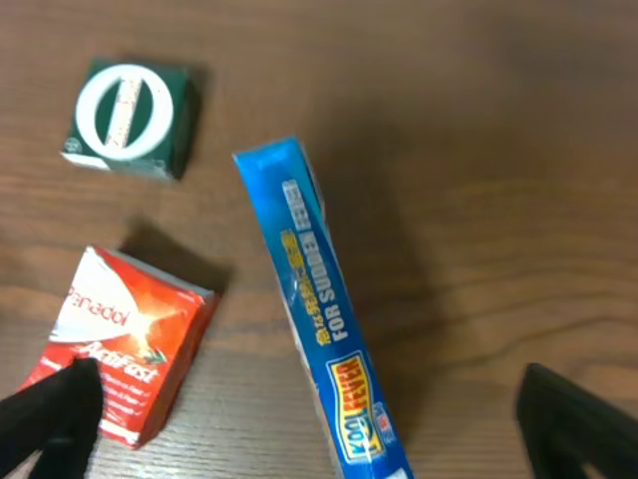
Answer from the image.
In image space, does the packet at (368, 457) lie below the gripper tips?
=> yes
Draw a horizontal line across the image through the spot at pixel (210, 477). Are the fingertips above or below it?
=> above
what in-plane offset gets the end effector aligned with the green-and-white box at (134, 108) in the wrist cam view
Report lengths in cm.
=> left: 10, up: 4
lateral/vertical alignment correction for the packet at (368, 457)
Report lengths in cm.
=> right: 2, down: 6
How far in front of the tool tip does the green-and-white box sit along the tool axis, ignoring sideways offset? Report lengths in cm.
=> 18
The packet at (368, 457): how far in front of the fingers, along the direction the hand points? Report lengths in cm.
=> 3
